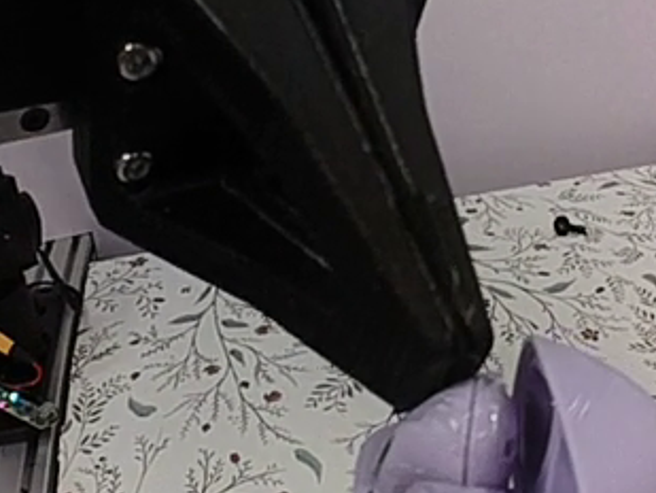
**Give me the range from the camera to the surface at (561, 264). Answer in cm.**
Looks like 58.0 centimeters.

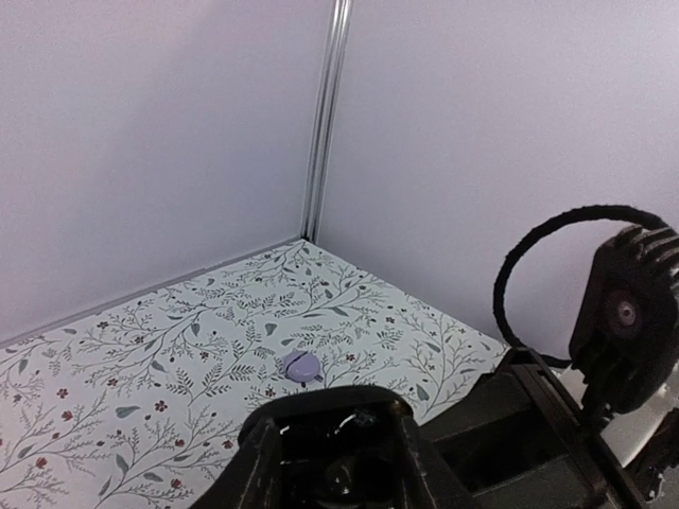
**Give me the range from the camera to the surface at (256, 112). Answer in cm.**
Looks like 65.3 centimeters.

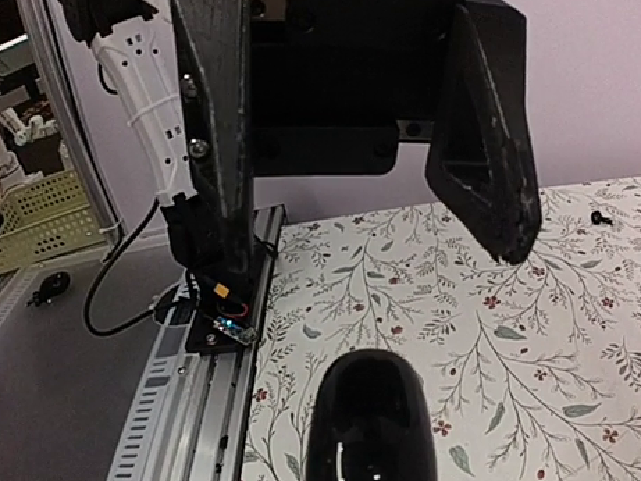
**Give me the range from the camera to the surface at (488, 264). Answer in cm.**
Looks like 52.2 centimeters.

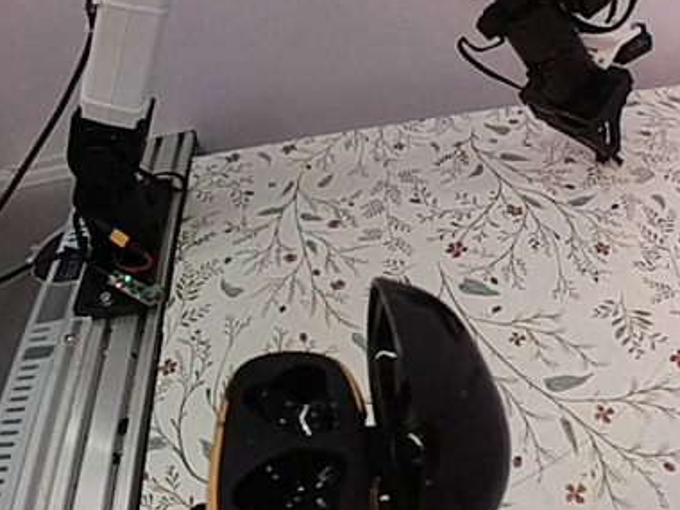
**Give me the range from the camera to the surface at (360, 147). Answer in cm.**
Looks like 65.8 centimeters.

